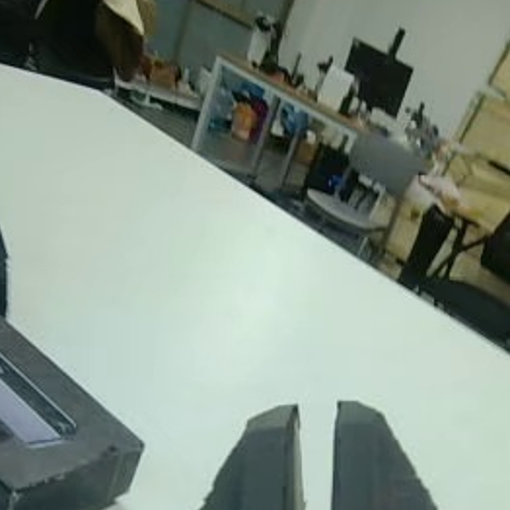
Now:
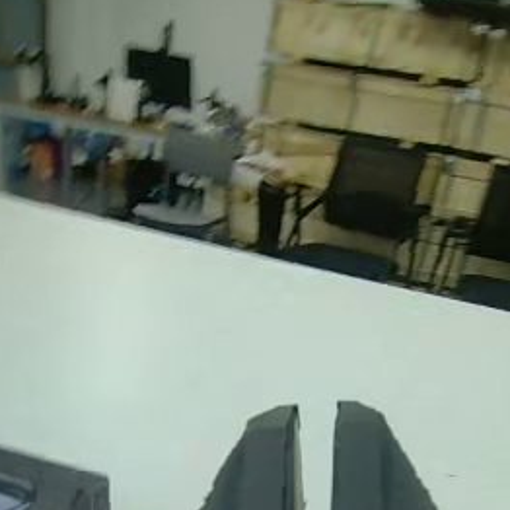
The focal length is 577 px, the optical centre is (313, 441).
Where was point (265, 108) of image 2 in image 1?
[464, 136]
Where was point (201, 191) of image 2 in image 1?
[375, 195]
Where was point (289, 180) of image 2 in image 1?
[460, 212]
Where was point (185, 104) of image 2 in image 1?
[391, 109]
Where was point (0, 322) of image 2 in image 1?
[131, 259]
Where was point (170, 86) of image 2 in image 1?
[383, 89]
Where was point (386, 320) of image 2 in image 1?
[488, 383]
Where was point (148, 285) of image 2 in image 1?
[277, 270]
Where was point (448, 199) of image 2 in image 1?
out of view
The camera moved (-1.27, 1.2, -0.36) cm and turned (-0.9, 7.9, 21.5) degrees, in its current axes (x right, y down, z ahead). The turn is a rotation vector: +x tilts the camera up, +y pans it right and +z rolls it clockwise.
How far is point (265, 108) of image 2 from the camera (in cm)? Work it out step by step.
In image 1: (464, 136)
Lens distortion: small
With the camera's turn undone = (464, 136) rotated by (0.9, -7.9, -21.5) degrees = (262, 109)
Disparity in x = 262 - 265 = -3 px, too small to triangulate
Depth ~ 281.6 cm
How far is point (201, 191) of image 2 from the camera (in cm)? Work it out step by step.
In image 1: (375, 195)
Lens distortion: small
With the camera's turn undone = (375, 195) rotated by (0.9, -7.9, -21.5) degrees = (200, 192)
Disparity in x = 200 - 201 = -1 px, too small to triangulate
Depth ~ 290.2 cm
